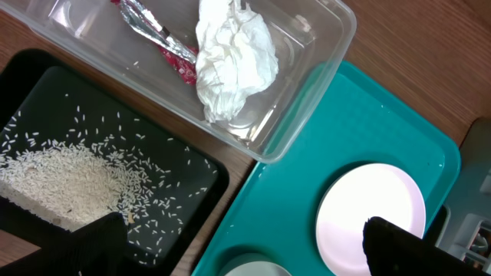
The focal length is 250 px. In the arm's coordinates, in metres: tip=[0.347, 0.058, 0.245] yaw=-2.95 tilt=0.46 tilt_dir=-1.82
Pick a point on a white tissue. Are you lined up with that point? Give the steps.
White tissue: pixel (238, 60)
Spot straight below the gripper: (208, 154)
Offset right in the picture ≈ 0.033 m
Offset up in the picture ≈ 0.116 m
Picture right, in the arm's axes = (cos(yaw), sin(yaw)) = (cos(-2.95), sin(-2.95)) = (-0.982, -0.190)
Picture up, in the arm's axes = (-sin(yaw), cos(yaw)) = (0.190, -0.982)
Move = offset right × picture right + offset up × picture up = 0.033 × (-0.982, -0.190) + 0.116 × (0.190, -0.982) = (-0.010, -0.120) m
New position = tip + move = (0.347, 0.058) + (-0.010, -0.120) = (0.337, -0.062) m
Length of the move = √((-0.010)² + (-0.120)²) = 0.120 m
Lined up (within 0.02 m)? 0.120 ≥ 0.02, so no
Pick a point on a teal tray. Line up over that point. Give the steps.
Teal tray: pixel (364, 129)
Spot straight below the gripper: (208, 154)
Offset right in the picture ≈ 0.239 m
Offset up in the picture ≈ 0.035 m
Picture right, in the arm's axes = (cos(yaw), sin(yaw)) = (cos(-2.95), sin(-2.95)) = (-0.982, -0.190)
Picture up, in the arm's axes = (-sin(yaw), cos(yaw)) = (0.190, -0.982)
Move = offset right × picture right + offset up × picture up = 0.239 × (-0.982, -0.190) + 0.035 × (0.190, -0.982) = (-0.228, -0.080) m
New position = tip + move = (0.347, 0.058) + (-0.228, -0.080) = (0.119, -0.022) m
Length of the move = √((-0.228)² + (-0.080)²) = 0.242 m
Lined up already (within 0.02 m)? 0.242 ≥ 0.02, so no
